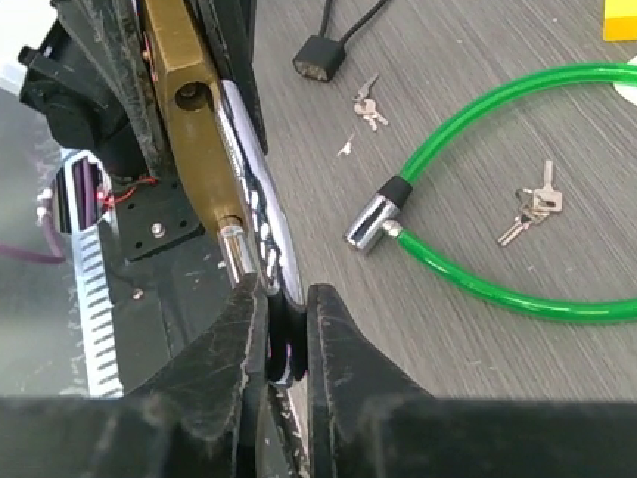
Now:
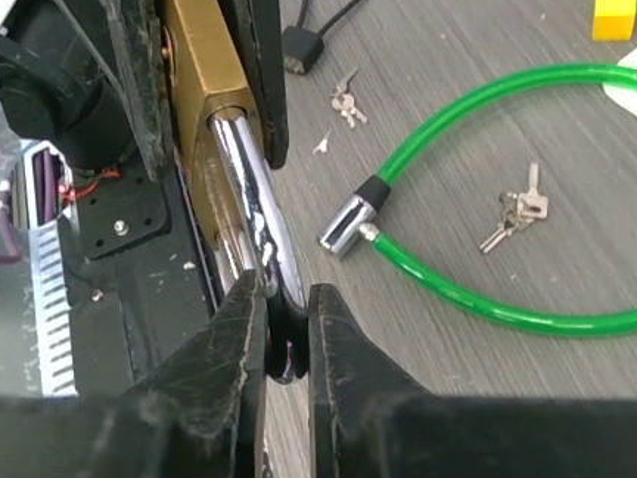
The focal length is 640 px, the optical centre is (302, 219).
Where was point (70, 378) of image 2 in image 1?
[114, 371]
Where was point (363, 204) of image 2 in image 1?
[386, 202]
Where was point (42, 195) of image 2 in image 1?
[82, 201]
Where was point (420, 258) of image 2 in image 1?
[442, 253]
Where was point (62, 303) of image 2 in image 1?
[105, 301]
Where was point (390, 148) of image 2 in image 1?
[410, 149]
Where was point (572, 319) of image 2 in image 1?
[588, 306]
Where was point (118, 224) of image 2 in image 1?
[155, 227]
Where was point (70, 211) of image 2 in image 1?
[109, 216]
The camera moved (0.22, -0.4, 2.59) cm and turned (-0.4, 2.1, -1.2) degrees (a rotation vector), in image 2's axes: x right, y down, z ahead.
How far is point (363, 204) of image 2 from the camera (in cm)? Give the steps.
Same point in image 1: (386, 202)
Lens distortion: small
Corrected for the turn = (386, 202) rotated by (0.4, -2.1, 1.2) degrees = (363, 199)
Shift in y = 199 − 204 = -5 px, too small to triangulate
Depth ≈ 41.2 cm
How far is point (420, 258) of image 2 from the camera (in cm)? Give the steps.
Same point in image 1: (442, 253)
Lens distortion: small
Corrected for the turn = (442, 253) rotated by (0.4, -2.1, 1.2) degrees = (417, 251)
Shift in y = 251 − 258 = -7 px, too small to triangulate
Depth ≈ 40.5 cm
